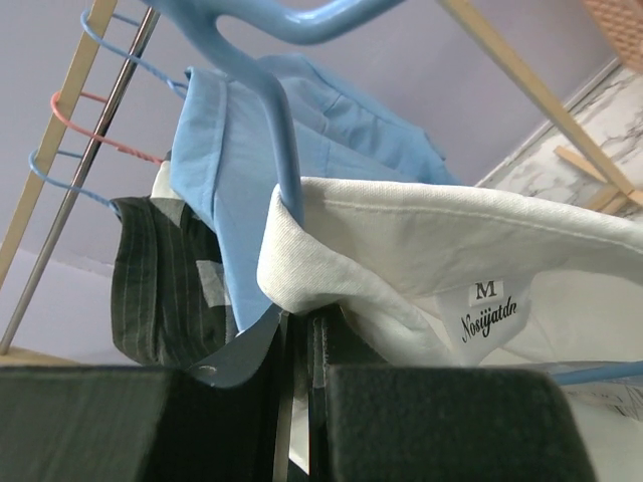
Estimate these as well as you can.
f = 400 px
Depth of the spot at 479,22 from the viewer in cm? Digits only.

33.9

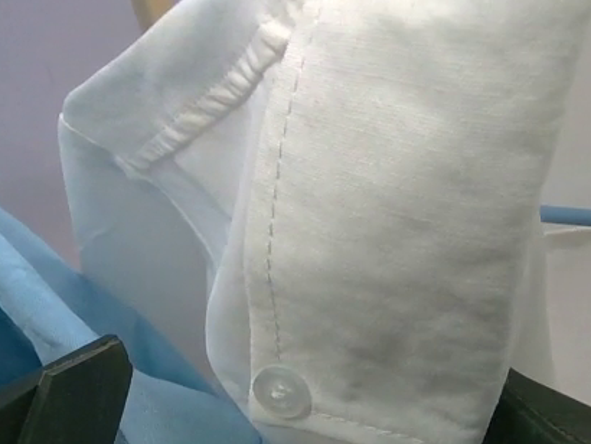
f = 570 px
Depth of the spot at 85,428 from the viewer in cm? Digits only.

11.6

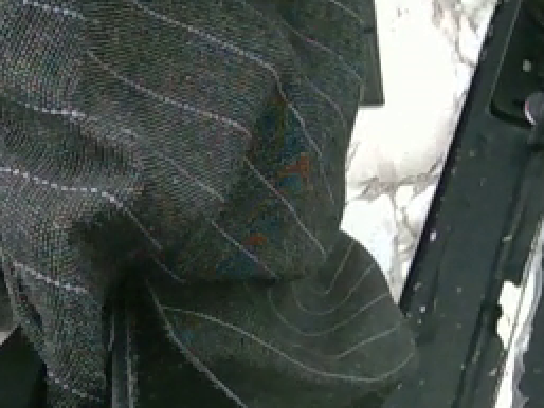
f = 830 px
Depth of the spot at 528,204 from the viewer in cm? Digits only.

54.4

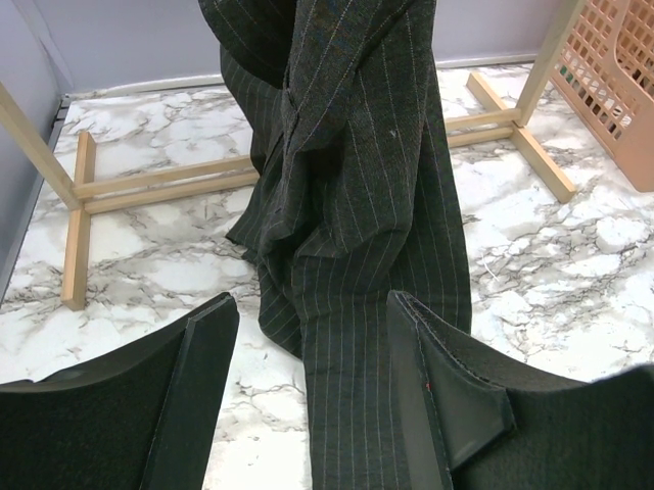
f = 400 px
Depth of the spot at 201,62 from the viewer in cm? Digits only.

65.8

